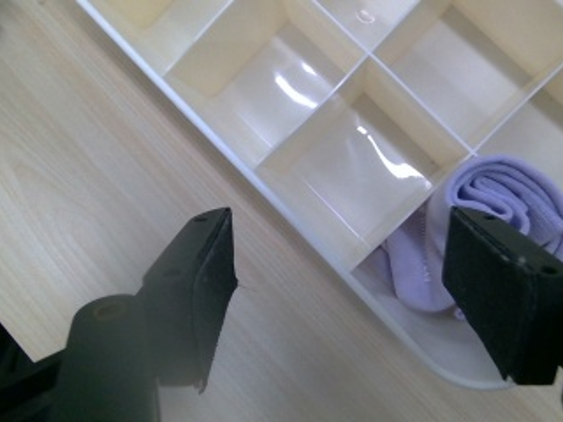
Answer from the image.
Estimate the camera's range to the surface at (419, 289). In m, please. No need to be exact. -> 0.17 metres
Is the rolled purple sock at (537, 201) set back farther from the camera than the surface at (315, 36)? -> No
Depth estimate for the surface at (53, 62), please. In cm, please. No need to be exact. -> 23 centimetres
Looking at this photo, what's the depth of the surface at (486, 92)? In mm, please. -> 188 millimetres
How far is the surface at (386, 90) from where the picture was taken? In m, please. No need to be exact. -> 0.17 metres
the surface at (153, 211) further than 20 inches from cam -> No
